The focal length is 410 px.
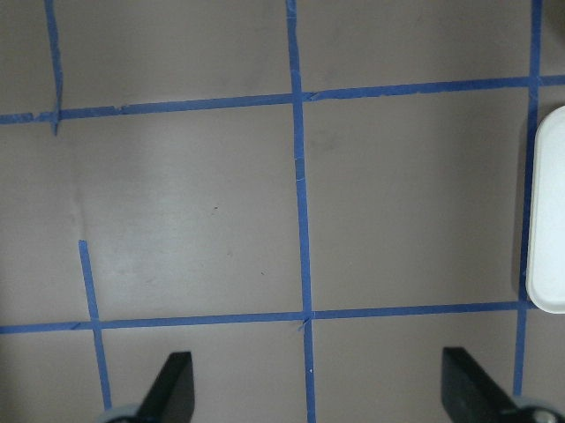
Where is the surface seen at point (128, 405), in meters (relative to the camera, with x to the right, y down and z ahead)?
(-0.189, 0.236, 0.497)

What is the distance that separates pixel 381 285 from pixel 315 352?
10.9cm

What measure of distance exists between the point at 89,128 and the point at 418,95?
344 millimetres

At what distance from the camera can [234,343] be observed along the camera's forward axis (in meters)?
0.476

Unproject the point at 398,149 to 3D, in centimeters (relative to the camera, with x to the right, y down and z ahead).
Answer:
(11.9, -6.5, 42.8)

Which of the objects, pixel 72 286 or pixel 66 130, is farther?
pixel 72 286

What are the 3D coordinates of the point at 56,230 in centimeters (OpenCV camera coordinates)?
(-25.3, 2.1, 45.7)

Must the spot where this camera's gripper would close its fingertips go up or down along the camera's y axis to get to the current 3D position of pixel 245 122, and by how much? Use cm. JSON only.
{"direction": "up", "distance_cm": 15.1}

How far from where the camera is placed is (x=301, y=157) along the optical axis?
0.433 m

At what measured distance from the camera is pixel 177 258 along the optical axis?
18.08 inches

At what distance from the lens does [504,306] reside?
45.6 centimetres

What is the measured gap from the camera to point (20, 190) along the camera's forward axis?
0.449 meters

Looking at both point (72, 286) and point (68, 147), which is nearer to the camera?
point (68, 147)

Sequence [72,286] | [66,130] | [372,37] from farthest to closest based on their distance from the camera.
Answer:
[72,286]
[66,130]
[372,37]

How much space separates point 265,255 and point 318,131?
0.478 ft

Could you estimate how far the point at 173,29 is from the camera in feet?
1.356

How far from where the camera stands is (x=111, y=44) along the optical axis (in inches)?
16.44

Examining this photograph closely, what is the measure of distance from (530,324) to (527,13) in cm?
33.0

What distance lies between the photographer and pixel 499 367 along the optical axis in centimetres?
47.0

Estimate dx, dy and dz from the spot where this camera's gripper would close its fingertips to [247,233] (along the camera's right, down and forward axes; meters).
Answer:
(-0.052, -0.034, 0.291)

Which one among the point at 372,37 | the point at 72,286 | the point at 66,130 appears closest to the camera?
the point at 372,37

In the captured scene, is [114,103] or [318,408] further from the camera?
[318,408]

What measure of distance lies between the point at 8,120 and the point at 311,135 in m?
0.322

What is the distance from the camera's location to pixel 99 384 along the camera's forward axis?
1.616ft

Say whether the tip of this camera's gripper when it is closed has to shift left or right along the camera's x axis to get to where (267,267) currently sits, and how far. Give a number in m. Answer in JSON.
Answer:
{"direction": "left", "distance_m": 0.031}

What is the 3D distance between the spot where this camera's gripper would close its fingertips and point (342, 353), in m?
0.336

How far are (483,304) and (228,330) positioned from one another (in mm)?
289
